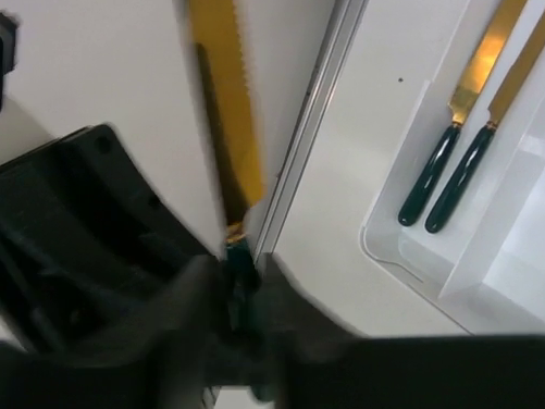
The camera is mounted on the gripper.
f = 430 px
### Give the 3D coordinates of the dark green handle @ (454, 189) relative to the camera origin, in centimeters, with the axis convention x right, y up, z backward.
[14.3, 1.2, -30.3]

